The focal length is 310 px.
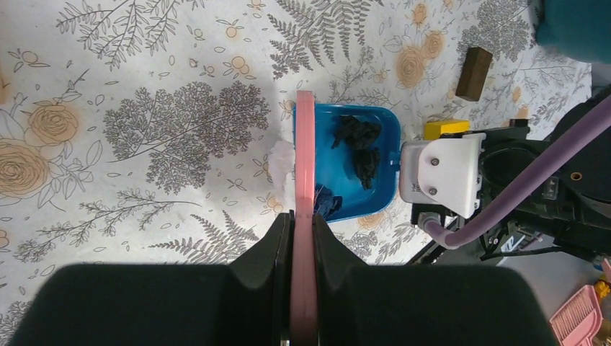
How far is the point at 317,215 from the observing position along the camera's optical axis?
0.138 metres

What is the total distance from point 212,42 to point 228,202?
139 millimetres

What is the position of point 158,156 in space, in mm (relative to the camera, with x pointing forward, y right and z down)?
(252, -121, -17)

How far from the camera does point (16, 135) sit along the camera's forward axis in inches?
8.22

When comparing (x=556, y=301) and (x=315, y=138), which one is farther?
(x=556, y=301)

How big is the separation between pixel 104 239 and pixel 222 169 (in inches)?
4.30

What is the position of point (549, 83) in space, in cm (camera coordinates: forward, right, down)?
(48.1, 38.0, -14.5)

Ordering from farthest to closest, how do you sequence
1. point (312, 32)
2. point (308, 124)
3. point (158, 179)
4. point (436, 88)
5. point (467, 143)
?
point (436, 88) → point (312, 32) → point (158, 179) → point (467, 143) → point (308, 124)

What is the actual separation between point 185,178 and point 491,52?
0.407m

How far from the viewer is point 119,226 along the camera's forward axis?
0.251 meters

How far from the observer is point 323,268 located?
7.8cm

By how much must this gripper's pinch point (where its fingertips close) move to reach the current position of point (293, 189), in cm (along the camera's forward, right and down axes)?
(16.5, -1.1, -0.6)

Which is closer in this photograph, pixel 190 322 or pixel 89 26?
pixel 190 322

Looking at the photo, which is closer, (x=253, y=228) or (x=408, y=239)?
(x=253, y=228)

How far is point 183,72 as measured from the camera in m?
0.246

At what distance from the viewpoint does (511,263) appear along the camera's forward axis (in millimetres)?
554

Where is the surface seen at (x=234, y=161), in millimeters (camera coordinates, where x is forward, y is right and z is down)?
(282, -66, -13)

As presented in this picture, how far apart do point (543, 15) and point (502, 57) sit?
9.4cm

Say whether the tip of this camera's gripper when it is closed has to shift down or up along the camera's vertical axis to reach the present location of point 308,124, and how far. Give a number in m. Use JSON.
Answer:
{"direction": "up", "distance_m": 0.040}

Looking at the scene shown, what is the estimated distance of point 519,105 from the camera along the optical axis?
46.0 centimetres

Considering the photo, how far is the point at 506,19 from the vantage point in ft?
1.316

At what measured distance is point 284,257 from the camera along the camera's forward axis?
0.293ft

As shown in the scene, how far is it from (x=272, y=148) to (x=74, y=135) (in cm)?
15.5

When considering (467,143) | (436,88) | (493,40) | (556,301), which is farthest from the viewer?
(556,301)

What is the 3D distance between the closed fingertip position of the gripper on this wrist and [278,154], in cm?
14.8

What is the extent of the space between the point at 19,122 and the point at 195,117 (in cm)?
11.5

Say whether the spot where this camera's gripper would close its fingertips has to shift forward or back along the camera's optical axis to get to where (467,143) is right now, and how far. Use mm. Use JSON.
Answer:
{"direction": "forward", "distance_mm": 46}
